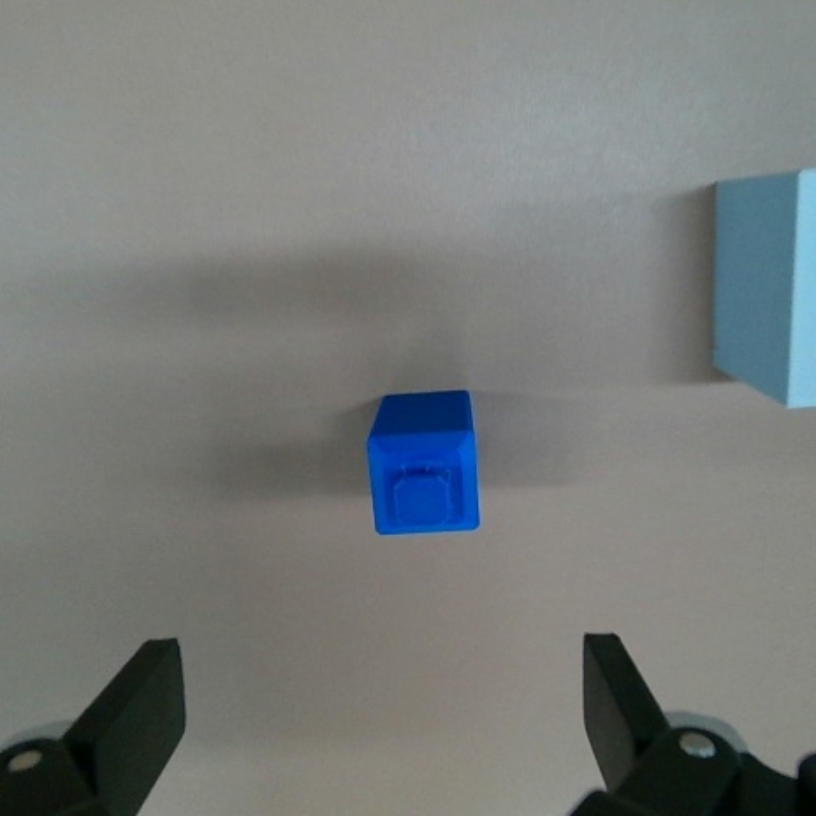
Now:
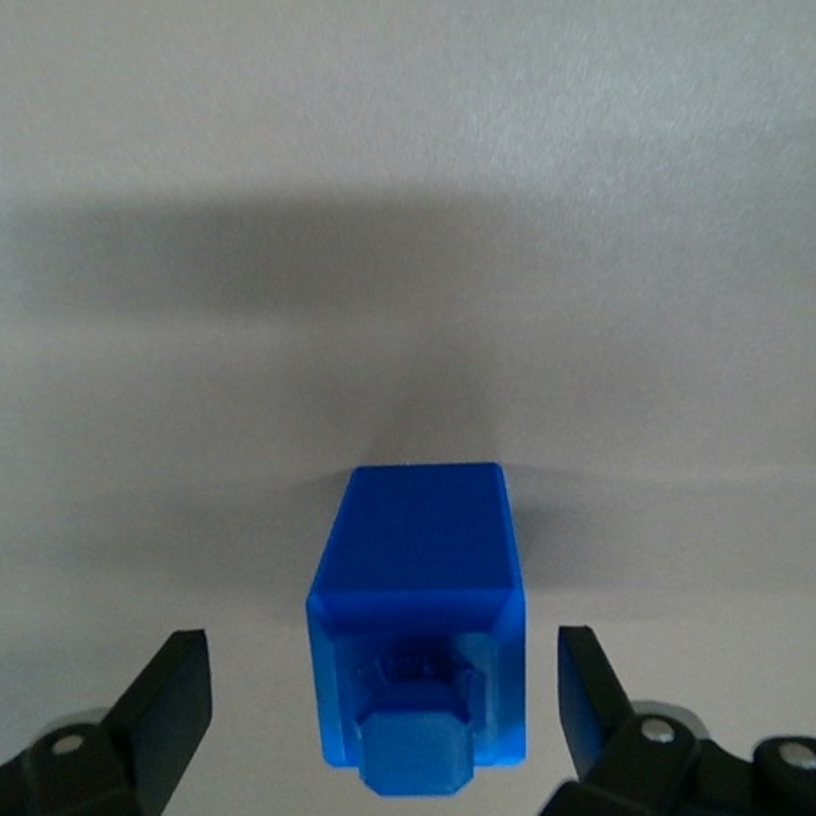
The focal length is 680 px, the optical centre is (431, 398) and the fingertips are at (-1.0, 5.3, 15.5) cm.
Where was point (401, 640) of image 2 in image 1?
[414, 457]
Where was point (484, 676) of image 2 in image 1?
[455, 475]
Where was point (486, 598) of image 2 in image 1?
[455, 435]
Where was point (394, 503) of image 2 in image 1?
[407, 408]
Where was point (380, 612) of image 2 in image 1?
[404, 444]
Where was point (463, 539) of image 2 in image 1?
[445, 417]
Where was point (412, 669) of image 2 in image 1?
[420, 468]
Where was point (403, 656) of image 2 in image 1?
[415, 464]
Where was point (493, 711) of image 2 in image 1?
[460, 498]
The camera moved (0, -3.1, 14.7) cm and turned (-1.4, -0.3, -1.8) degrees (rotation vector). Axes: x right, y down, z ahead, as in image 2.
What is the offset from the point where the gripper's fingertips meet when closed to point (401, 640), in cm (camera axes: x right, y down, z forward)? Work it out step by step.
Same point in image 1: (414, 457)
Lens distortion: small
Corrected for the turn = (414, 457) rotated by (1.4, 0.3, 1.8) degrees = (416, 440)
Parallax in y = 440 - 640 = -200 px
Pixels from centre = 440 - 398 = 42 px
Depth = (focal length * move down - pixels from centre * move ahead) / parallax = (680 * (-3.1) - 42 * 14.7) / (-200) = (-2108 - 617.4) / (-200) = -2725.4 / (-200) = 13.6 cm
Right of the camera = (x - centre x) * depth / focal length = (401 - 431) * 13.6 / 680 = -0.6 cm
Down from the camera = (y - centre y) * depth / focal length = (640 - 398) * 13.6 / 680 = 4.8 cm
From the fingertips = (right, down, depth) - fingertips = (-0.6, 4.8, 13.6) - (-1.0, 5.3, 15.5) = (0.4, -0.5, -1.9) cm
Between the fingers? yes
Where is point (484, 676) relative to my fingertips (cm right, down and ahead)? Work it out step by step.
Same point in image 1: (455, 475)
Lens distortion: small
Corrected for the turn = (455, 475) rotated by (1.4, 0.3, 1.8) degrees = (456, 459)
Parallax in y = 459 - 676 = -217 px
Pixels from centre = 459 - 398 = 61 px
Depth = (focal length * move down - pixels from centre * move ahead) / parallax = (680 * (-3.1) - 61 * 14.7) / (-217) = (-2108 - 896.7) / (-217) = -3004.7 / (-217) = 13.8 cm
Right of the camera = (x - centre x) * depth / focal length = (484 - 431) * 13.8 / 680 = 1.1 cm
Down from the camera = (y - centre y) * depth / focal length = (676 - 398) * 13.8 / 680 = 5.6 cm
From the fingertips = (right, down, depth) - fingertips = (1.1, 5.6, 13.8) - (-1.0, 5.3, 15.5) = (2.1, 0.3, -1.7) cm
Between the fingers? maybe
